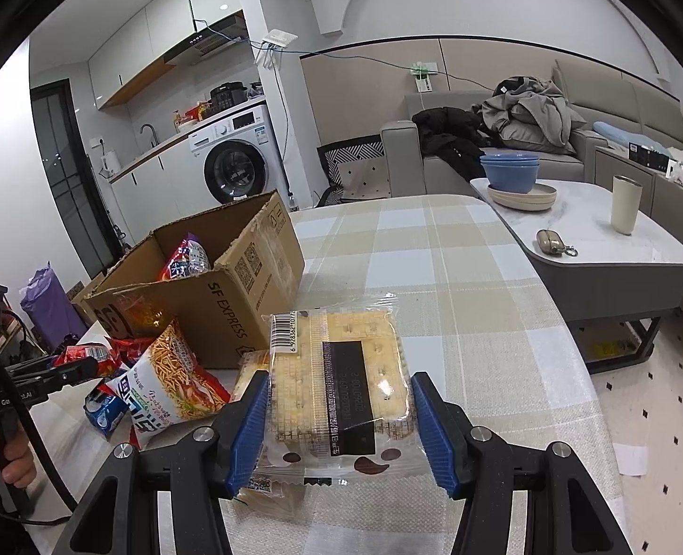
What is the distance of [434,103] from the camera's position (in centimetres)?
240.8

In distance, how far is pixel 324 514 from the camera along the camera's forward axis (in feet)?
0.461

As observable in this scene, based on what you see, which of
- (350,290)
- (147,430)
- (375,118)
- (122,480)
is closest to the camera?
(122,480)

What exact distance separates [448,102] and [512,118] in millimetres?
703

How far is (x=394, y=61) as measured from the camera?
2.382 meters

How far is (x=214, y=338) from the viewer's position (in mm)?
256

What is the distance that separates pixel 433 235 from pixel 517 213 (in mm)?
476

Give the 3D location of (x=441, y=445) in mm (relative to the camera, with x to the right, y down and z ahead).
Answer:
(29, 48, 70)

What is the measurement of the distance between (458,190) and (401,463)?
1856 mm

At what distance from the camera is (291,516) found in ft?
0.462

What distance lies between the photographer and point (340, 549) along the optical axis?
11.6cm

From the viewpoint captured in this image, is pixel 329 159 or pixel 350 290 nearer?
pixel 350 290

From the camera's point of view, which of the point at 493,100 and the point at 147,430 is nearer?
the point at 147,430

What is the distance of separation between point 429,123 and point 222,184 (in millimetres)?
1885

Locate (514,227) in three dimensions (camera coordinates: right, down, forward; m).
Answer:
(0.441, -0.138, 0.642)

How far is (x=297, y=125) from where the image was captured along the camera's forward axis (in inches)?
86.32

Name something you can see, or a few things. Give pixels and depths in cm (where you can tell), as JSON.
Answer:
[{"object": "cup", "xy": [626, 205]}, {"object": "side table", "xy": [648, 245]}, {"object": "noodle snack bag", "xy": [173, 381], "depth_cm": 20.2}]

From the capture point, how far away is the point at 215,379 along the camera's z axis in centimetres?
23.3
